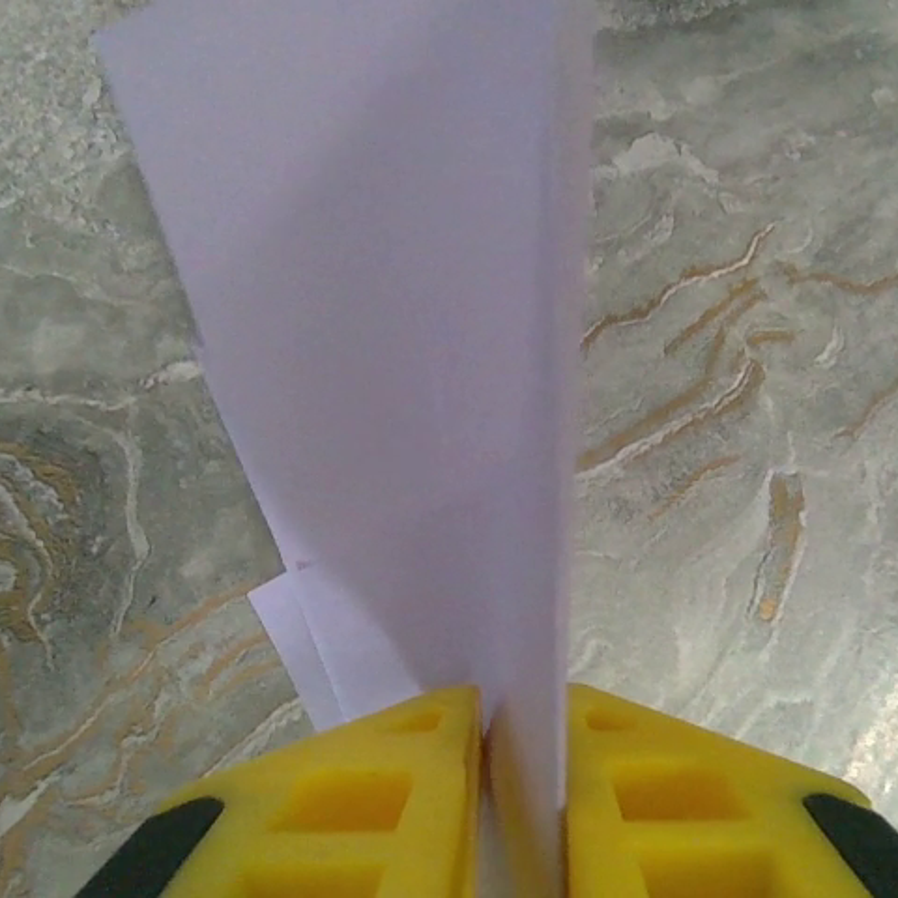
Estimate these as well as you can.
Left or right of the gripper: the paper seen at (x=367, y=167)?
Left.
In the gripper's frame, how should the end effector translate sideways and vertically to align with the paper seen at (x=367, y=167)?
2.6 centimetres to the left, 6.1 centimetres up.
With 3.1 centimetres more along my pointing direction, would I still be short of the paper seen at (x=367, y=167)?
Yes.
